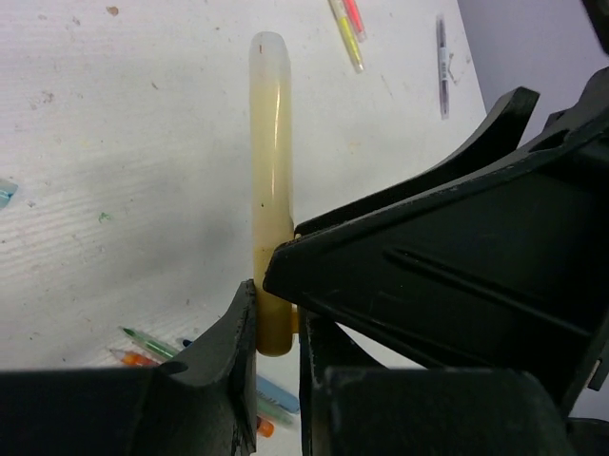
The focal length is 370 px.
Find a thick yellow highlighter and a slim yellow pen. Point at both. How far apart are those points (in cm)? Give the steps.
Thick yellow highlighter: pixel (269, 61), depth ~ 13.1 cm
Slim yellow pen: pixel (343, 21), depth ~ 36.0 cm
Gap across the image ~ 15.2 cm
Depth gap = 36.0 - 13.1 = 22.9 cm
Straight-line distance = sqrt(gap across the image**2 + depth gap**2) = sqrt(15.2**2 + 22.9**2) = 27.5 cm
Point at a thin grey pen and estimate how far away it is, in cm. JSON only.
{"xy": [441, 28], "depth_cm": 50.9}
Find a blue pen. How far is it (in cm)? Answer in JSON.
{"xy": [267, 389], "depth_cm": 25.3}
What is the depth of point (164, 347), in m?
0.21
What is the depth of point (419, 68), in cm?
45.8
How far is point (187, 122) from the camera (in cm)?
24.4
